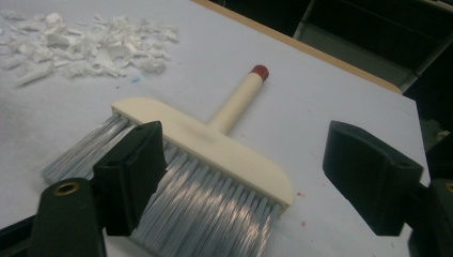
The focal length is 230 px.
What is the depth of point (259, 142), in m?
0.233
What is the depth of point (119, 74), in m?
0.251
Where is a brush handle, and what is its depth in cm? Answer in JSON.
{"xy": [222, 121], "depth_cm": 22.7}
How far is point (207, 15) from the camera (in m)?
0.429
